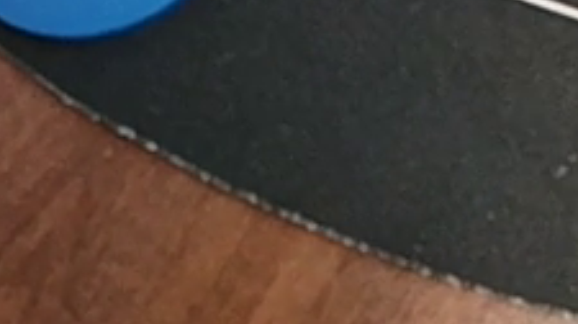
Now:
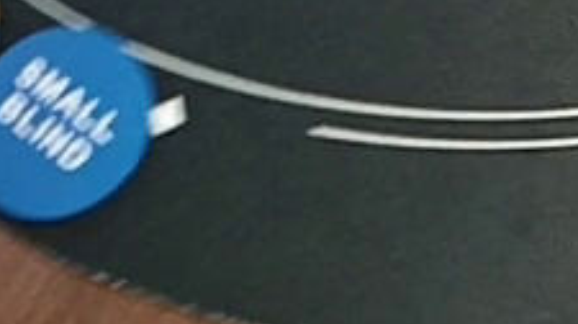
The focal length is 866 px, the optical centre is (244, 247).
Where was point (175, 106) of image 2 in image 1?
out of view
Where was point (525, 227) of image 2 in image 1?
out of view
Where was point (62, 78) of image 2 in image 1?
out of view
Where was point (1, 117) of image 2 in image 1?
out of view
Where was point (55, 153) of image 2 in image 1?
out of view
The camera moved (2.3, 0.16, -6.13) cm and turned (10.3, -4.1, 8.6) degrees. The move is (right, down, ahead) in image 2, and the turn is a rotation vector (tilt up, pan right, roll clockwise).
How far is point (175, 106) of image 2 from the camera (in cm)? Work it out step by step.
Match in image 1: out of view, so can't triangulate
Depth ≈ 20.0 cm
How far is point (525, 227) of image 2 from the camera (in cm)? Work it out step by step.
Match in image 1: out of view, so can't triangulate
Depth ≈ 17.9 cm
